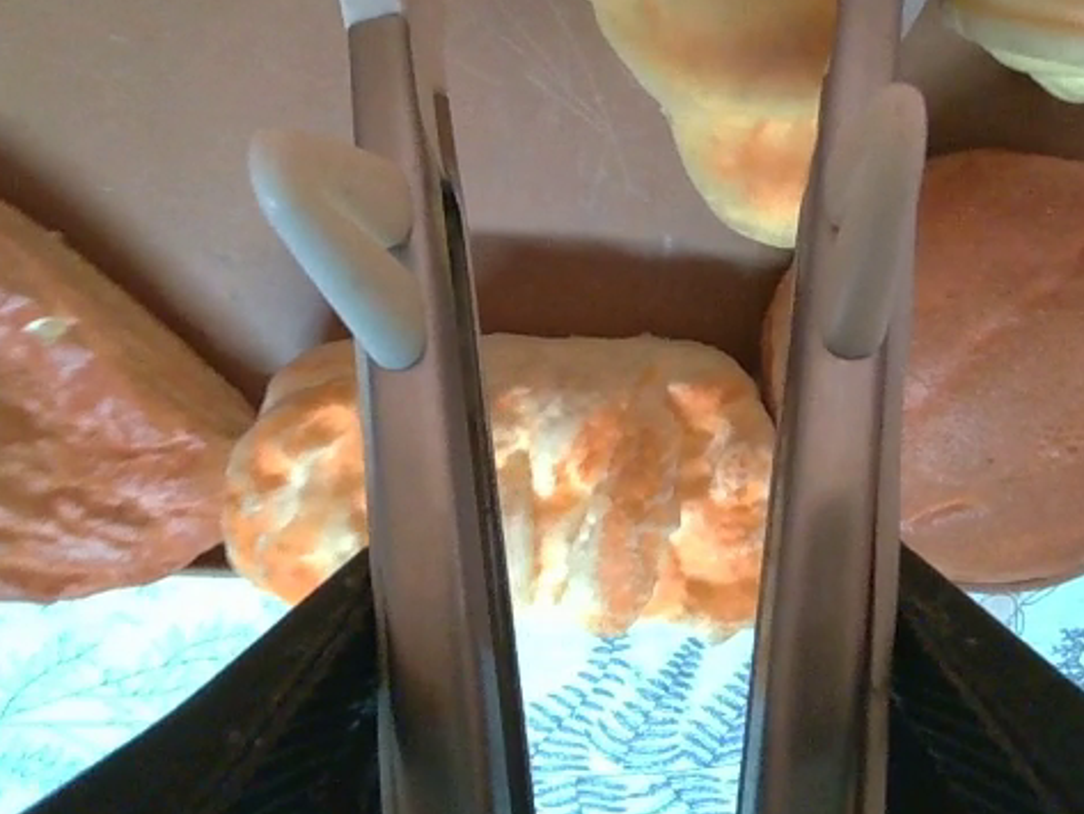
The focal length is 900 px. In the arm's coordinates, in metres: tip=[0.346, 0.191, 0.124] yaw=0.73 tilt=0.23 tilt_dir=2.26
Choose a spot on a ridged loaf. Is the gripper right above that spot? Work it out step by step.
Ridged loaf: at (564, 468)
Going straight down, the gripper lands at: (619, 309)
Error right in the picture ≈ -0.011 m
Error up in the picture ≈ -0.020 m
Picture right, in the arm's axes = (cos(yaw), sin(yaw)) = (cos(0.73), sin(0.73)) = (0.745, 0.667)
Picture up, in the arm's axes = (-sin(yaw), cos(yaw)) = (-0.667, 0.745)
Move = error right * picture right + error up * picture up = -0.011 * (0.745, 0.667) + (-0.020) * (-0.667, 0.745) = (0.005, -0.022) m
New position = tip + move = (0.346, 0.191) + (0.005, -0.022) = (0.351, 0.169) m
Distance to move = sqrt(0.005^2 + (-0.022)^2) = 0.023 m
Lined up (within 0.02 m)? 0.023 >= 0.02, so no
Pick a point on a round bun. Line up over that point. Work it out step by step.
Round bun: at (1066, 370)
Going straight down, the gripper lands at: (619, 309)
Error right in the picture ≈ 0.079 m
Error up in the picture ≈ -0.001 m
Picture right, in the arm's axes = (cos(yaw), sin(yaw)) = (cos(0.73), sin(0.73)) = (0.745, 0.667)
Picture up, in the arm's axes = (-sin(yaw), cos(yaw)) = (-0.667, 0.745)
Move = error right * picture right + error up * picture up = 0.079 * (0.745, 0.667) + (-0.001) * (-0.667, 0.745) = (0.060, 0.052) m
New position = tip + move = (0.346, 0.191) + (0.060, 0.052) = (0.406, 0.243) m
Distance to move = sqrt(0.060^2 + 0.052^2) = 0.079 m
Lined up to begin with (within 0.02 m)? 0.079 >= 0.02, so no
